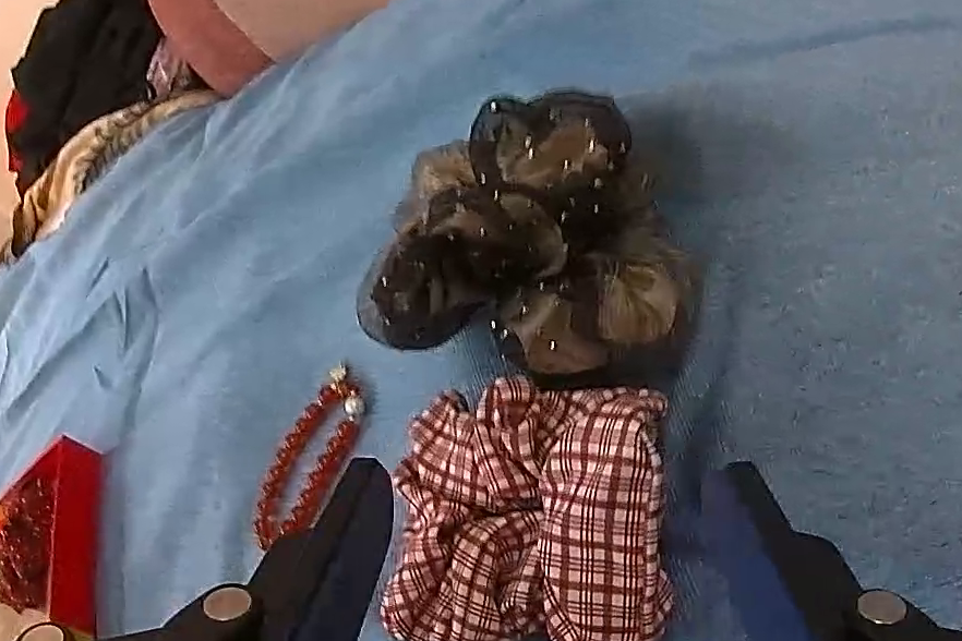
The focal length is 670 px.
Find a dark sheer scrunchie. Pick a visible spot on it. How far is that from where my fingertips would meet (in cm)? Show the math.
Where the fingertips would meet: pixel (556, 480), depth ≈ 12.9 cm
Dark sheer scrunchie: pixel (528, 221), depth ≈ 16.9 cm
Forward = object depth − fingertip depth = 16.9 − 12.9 = 4.0 cm
Right of the fingertips ≈ -0.7 cm
Down from the fingertips ≈ -5.5 cm
Straight-line distance = √(forward² + right² + down²) = √(4.0² + (-0.7)² + (-5.5)²) = 6.8 cm
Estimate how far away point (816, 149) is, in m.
0.196
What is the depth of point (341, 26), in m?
0.488
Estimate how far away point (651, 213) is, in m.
0.189
